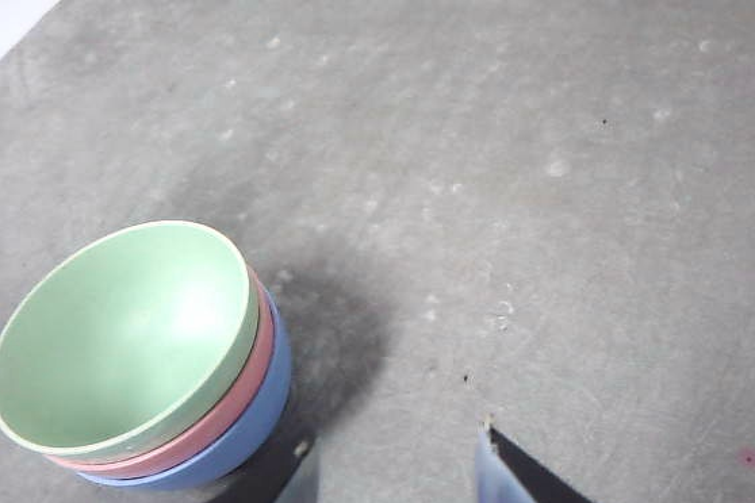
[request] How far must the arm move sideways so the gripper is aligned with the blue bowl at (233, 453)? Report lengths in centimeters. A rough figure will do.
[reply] Left by 9 cm
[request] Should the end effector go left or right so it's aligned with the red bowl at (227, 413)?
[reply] Left
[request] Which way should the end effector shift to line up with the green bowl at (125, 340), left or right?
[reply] Left
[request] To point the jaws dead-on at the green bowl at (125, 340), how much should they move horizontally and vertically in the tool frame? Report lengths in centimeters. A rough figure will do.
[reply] Left by 18 cm; down by 8 cm
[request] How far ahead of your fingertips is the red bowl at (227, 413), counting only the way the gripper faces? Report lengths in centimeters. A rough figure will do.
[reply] 16 cm
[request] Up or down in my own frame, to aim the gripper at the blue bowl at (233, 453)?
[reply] Down
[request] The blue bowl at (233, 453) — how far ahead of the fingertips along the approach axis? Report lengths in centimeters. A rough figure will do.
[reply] 17 cm
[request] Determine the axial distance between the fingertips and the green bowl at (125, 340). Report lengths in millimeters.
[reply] 254 mm
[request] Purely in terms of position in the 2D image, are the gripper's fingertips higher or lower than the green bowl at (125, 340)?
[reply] Lower
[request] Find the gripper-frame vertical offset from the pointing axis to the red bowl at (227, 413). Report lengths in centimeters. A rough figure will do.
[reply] Down by 9 cm
